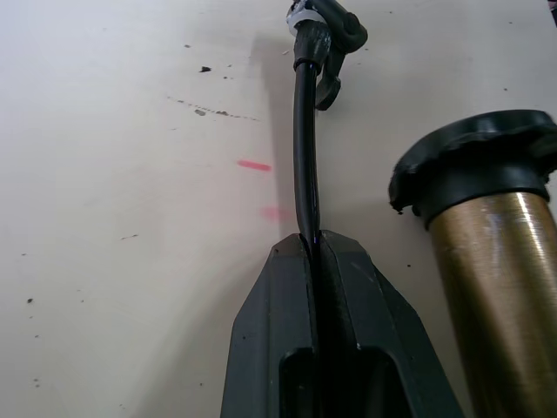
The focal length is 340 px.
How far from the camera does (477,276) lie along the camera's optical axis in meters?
0.077

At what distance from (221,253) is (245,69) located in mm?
76

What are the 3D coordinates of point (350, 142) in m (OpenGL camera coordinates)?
(0.024, 0.023, -0.118)

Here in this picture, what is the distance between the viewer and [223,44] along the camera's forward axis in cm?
13.9

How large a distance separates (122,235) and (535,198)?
0.107m

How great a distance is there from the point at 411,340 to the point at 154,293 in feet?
0.209

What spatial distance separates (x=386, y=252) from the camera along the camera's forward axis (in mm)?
100

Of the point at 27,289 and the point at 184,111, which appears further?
the point at 184,111

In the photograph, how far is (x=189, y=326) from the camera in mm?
87

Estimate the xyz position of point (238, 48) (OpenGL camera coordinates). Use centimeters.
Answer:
(-1.6, 6.5, -13.9)

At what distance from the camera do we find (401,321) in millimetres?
64

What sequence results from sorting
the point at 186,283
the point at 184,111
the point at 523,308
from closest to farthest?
the point at 523,308 < the point at 186,283 < the point at 184,111

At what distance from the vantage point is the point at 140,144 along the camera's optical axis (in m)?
0.112

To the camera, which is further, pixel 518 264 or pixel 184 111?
pixel 184 111

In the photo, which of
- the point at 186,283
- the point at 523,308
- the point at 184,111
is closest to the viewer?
the point at 523,308

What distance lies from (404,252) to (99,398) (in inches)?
3.40

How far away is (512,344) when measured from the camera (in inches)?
2.76

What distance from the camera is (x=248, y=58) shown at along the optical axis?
0.449ft

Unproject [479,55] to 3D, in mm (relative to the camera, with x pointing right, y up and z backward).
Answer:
(87, 68, -149)

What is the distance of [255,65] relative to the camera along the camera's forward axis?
136 mm

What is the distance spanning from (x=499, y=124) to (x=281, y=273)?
0.197 ft

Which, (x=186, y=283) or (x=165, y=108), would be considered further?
(x=165, y=108)
